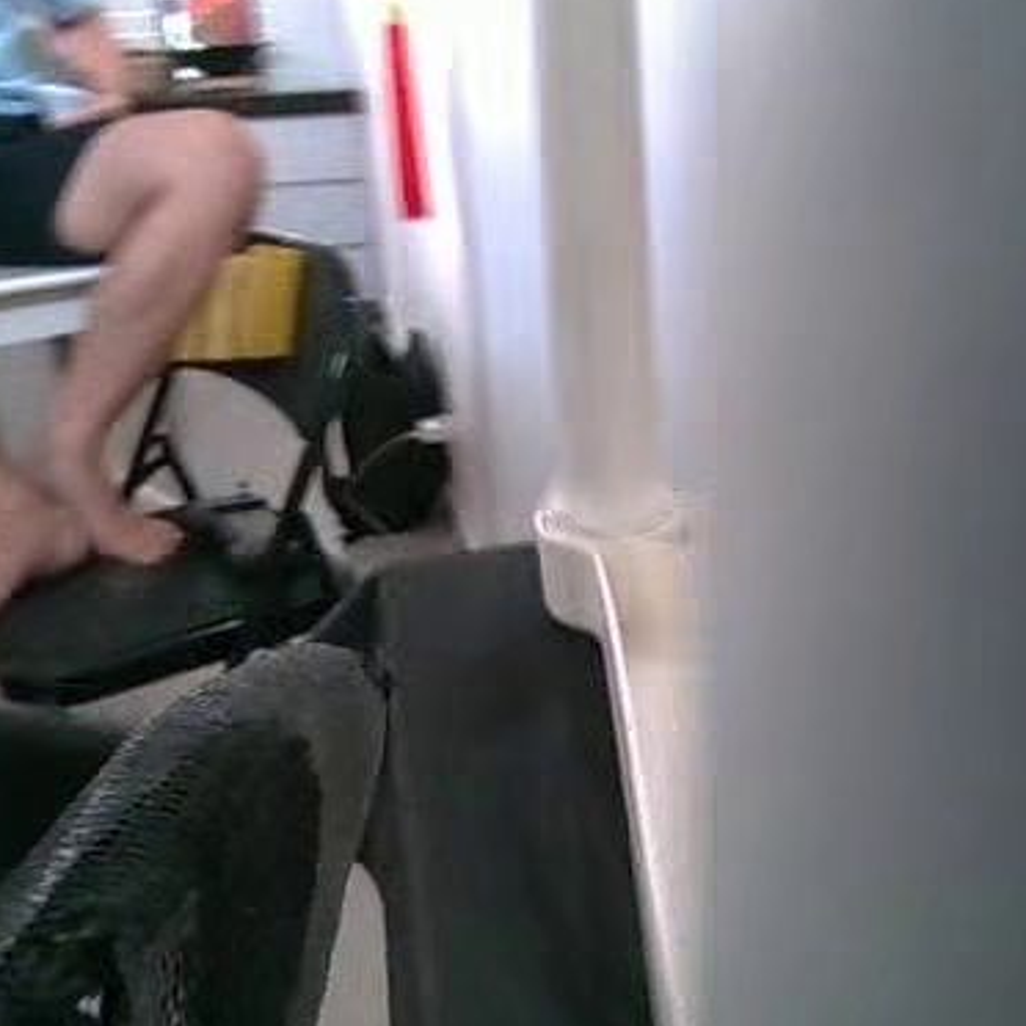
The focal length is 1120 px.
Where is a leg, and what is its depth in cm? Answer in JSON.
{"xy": [161, 197], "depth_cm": 100.8}
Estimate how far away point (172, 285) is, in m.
1.002
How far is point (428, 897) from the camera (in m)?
0.291
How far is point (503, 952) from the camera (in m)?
0.271
